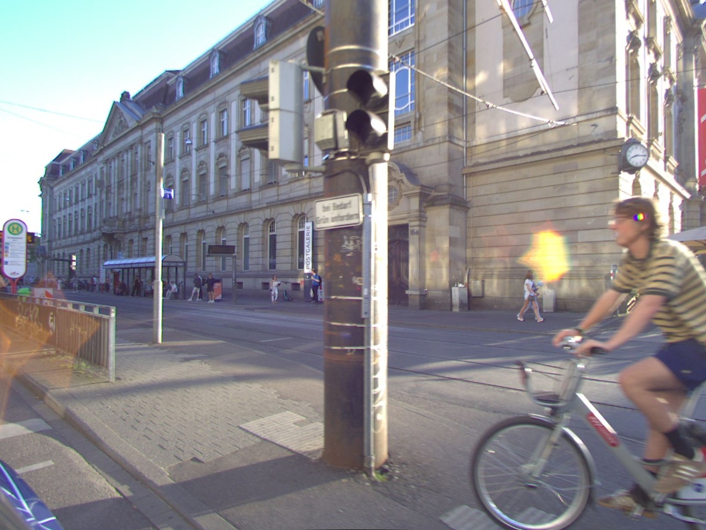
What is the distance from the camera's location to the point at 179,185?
1599 inches

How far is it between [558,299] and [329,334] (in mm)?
9775

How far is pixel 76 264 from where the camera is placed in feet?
213

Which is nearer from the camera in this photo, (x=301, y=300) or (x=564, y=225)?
(x=564, y=225)

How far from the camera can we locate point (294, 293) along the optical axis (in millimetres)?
28030

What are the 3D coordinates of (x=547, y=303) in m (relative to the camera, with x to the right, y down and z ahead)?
(7.57, 1.44, 16.99)

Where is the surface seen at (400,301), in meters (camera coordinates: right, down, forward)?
(2.33, 1.75, 21.64)

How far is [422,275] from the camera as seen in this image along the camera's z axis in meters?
20.0

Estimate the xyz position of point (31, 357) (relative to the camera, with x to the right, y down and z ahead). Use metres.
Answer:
(-5.76, 1.61, 7.98)

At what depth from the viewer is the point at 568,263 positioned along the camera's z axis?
56.4 ft

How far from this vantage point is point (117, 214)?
50.9m

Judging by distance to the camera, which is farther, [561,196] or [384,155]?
[561,196]

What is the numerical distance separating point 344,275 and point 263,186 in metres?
10.5

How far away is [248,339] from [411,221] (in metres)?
10.6

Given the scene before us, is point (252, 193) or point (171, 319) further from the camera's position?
point (252, 193)

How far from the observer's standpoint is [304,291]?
2676 cm

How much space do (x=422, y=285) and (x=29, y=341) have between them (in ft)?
47.9

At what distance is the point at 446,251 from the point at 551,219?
4.44m

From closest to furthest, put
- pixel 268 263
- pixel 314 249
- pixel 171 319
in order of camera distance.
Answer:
pixel 171 319
pixel 314 249
pixel 268 263

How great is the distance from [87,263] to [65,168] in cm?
2430

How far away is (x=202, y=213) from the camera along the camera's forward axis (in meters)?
37.2

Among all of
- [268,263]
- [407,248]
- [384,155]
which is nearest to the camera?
[384,155]

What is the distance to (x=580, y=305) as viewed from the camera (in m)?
16.6
